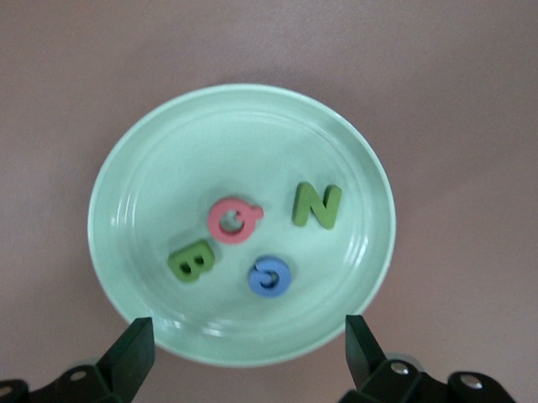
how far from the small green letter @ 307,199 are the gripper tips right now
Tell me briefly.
My estimate: 9.4 centimetres.
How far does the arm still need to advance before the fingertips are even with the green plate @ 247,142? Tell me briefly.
The green plate @ 247,142: 6.1 centimetres.
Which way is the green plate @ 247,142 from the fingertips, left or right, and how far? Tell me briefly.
That's 0.4 centimetres left.
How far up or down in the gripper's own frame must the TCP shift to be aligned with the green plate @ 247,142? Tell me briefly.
Move 9.3 centimetres up.
